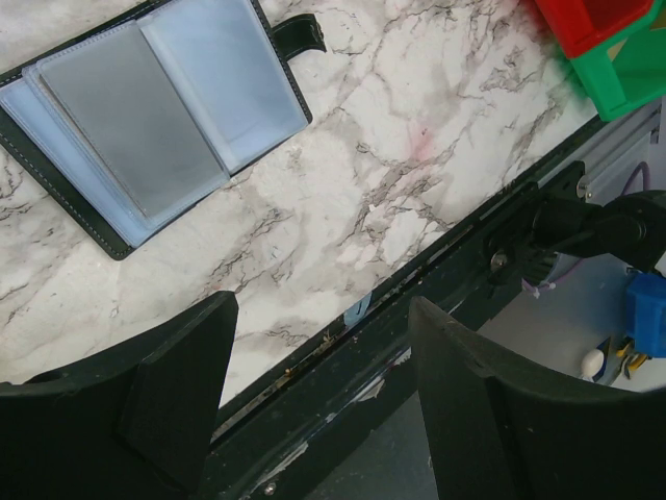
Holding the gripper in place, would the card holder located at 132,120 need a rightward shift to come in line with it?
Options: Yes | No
Yes
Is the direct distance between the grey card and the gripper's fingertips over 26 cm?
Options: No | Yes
No
